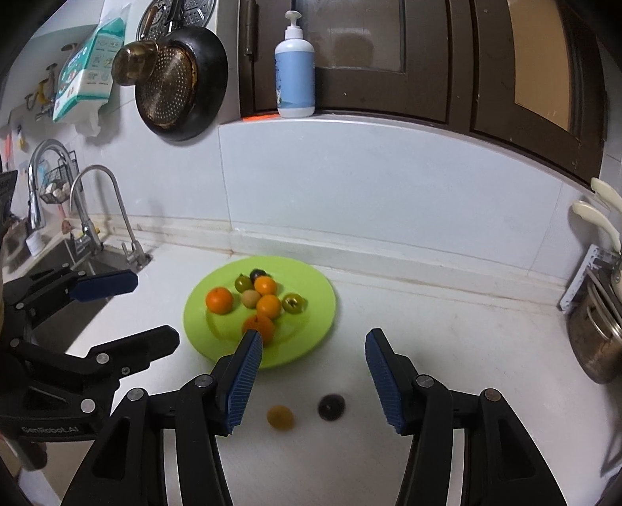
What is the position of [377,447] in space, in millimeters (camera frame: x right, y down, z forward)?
(65, 190, 177)

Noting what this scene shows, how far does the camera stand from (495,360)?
24.4 cm

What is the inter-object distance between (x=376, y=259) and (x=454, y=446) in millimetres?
299

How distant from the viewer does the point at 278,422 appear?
0.19 m

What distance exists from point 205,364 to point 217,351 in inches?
1.09

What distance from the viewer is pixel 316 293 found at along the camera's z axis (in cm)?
35.0

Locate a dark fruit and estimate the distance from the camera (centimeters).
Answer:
[331,407], 19.9 centimeters

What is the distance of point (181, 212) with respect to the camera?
0.47 meters

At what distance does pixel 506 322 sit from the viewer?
29.7cm

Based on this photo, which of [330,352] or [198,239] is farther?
[198,239]

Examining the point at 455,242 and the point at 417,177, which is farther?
the point at 455,242

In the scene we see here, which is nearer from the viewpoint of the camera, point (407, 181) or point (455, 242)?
point (407, 181)

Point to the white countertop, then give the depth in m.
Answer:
[449,321], 0.314 m

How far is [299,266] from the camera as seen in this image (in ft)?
1.30

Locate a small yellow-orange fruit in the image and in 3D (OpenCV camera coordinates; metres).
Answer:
[281, 417], at (-0.029, 0.155, 0.193)

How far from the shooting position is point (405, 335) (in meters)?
0.30

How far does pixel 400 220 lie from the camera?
356 mm

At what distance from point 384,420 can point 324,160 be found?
343 mm

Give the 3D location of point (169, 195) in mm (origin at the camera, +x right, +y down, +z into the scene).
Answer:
(-307, -129, 456)

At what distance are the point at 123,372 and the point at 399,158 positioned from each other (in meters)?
0.36
